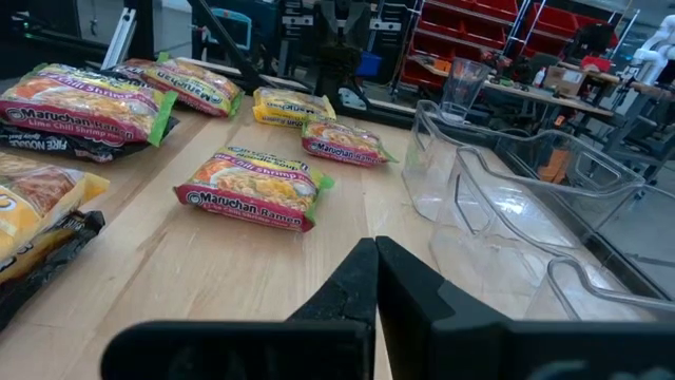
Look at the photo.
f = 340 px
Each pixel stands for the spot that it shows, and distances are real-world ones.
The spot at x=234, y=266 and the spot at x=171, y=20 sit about 466.9 cm from each other.
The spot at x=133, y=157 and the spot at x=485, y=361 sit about 43.1 cm from each other.
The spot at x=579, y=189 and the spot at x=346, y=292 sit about 49.0 cm from each other.
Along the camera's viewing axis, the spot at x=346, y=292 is 6.8 cm out.
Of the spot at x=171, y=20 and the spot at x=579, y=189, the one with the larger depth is the spot at x=171, y=20.
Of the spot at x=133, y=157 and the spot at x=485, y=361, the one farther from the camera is the spot at x=133, y=157.
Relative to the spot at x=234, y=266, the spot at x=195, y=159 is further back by 13.2 cm.
